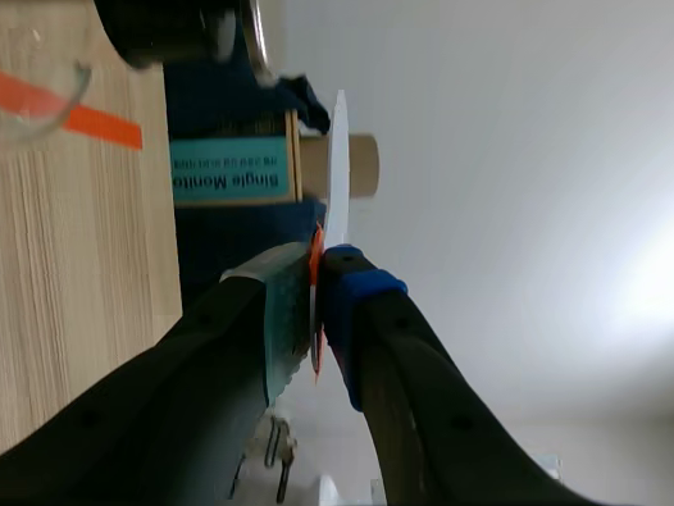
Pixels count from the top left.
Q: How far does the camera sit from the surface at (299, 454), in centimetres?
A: 253.1
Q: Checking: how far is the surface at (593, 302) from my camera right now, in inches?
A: 63.5
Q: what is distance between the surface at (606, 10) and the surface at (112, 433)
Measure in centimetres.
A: 113.8
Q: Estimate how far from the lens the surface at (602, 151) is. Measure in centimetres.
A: 115.7
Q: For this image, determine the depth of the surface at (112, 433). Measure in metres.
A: 0.063
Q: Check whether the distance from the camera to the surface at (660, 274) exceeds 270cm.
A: No.
